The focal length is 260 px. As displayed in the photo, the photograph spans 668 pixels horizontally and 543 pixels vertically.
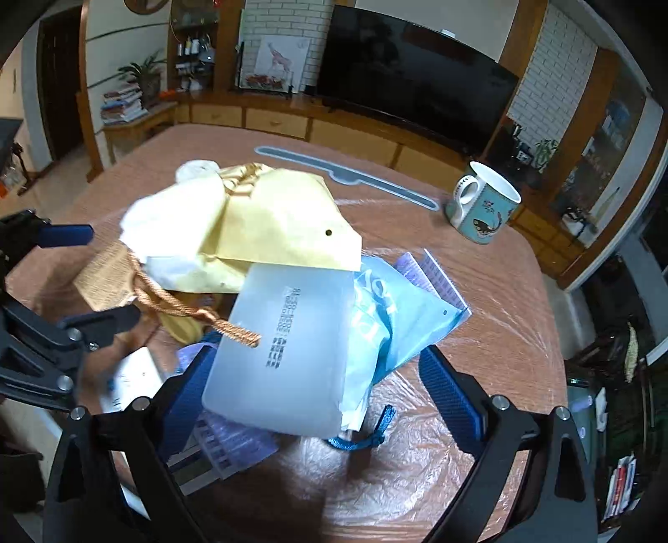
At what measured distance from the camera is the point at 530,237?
1.558m

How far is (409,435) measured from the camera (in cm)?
14.8

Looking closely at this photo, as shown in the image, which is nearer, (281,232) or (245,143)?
(281,232)

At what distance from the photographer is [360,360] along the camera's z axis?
12.6 centimetres

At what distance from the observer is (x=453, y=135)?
1365 mm

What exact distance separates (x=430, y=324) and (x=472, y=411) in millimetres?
82

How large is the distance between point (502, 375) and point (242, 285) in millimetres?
234

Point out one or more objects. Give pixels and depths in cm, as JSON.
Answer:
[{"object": "frosted plastic pouch", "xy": [288, 347], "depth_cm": 9.8}, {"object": "cream paper bag", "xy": [272, 222], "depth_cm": 12.1}, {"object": "light blue bag", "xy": [397, 309], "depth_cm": 14.1}, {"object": "teal mug", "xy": [484, 209], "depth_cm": 25.8}]

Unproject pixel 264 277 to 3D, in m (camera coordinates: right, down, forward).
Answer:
(-0.027, -0.002, 0.122)

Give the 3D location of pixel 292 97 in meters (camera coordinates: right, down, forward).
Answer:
(-0.212, -1.342, 1.514)

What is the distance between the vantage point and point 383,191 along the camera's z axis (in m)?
0.316

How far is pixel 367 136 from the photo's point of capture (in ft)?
4.555

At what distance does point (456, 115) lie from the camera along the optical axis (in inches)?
49.20

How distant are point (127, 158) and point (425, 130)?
5.745ft

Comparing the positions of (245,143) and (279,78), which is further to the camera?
(279,78)

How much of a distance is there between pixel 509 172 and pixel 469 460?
6.448ft

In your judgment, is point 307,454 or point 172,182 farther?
point 172,182

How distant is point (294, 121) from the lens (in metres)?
1.399
